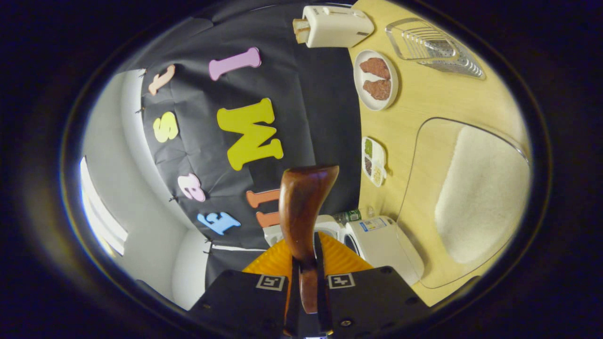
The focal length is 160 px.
**The brown wooden spoon at (304, 207) — depth? (in meters) Answer in a sentence.**
The range from the camera to the brown wooden spoon at (304, 207) is 0.080 meters.

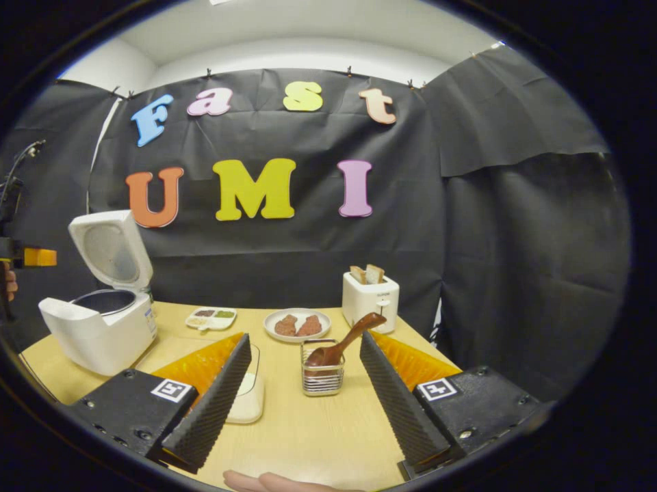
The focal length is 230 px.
**The white lidded box at (248, 400) — depth? (in meters) Answer in a sentence.**
The range from the camera to the white lidded box at (248, 400) is 0.227 meters.

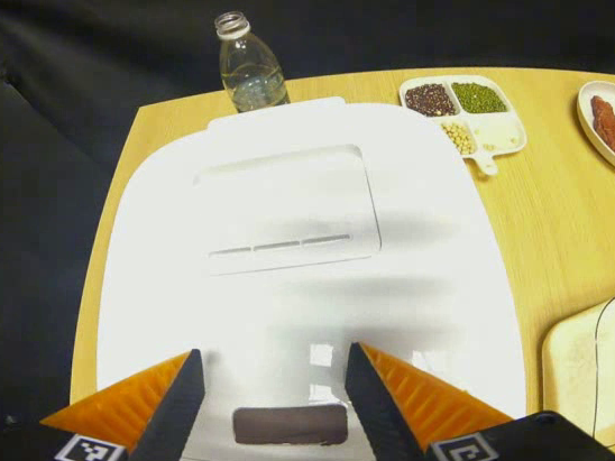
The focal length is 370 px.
**Pixel (504, 212) — depth? (in meters) Answer in a sentence.**
The range from the camera to pixel (504, 212) is 0.345 meters.

